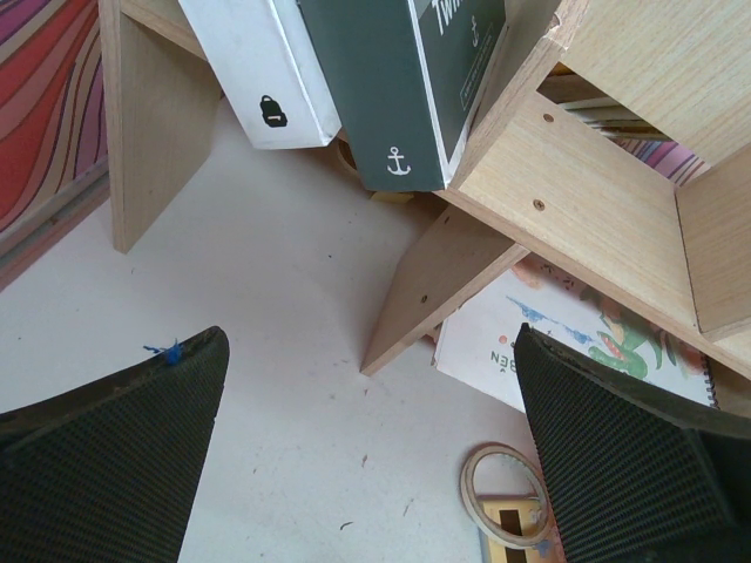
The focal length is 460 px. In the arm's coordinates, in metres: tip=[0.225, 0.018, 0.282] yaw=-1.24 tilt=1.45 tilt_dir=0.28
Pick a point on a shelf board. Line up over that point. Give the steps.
Shelf board: pixel (176, 24)
Spot straight below the gripper: (229, 474)
Offset right in the image: about -0.093 m
Offset up in the image: about 0.157 m
Image right, in the arm's axes = (cos(yaw), sin(yaw)) = (cos(-1.24), sin(-1.24)) = (0.325, -0.946)
Image up, in the arm's axes = (-sin(yaw), cos(yaw)) = (0.946, 0.325)
Move = offset right * image right + offset up * image up = -0.093 * (0.325, -0.946) + 0.157 * (0.946, 0.325) = (0.118, 0.139) m
Target = tip + move = (0.225, 0.018) + (0.118, 0.139) = (0.343, 0.157) m
Length of the move = sqrt(0.118^2 + 0.139^2) = 0.182 m
Lined up before the move (within 0.02 m)? 0.182 >= 0.02, so no
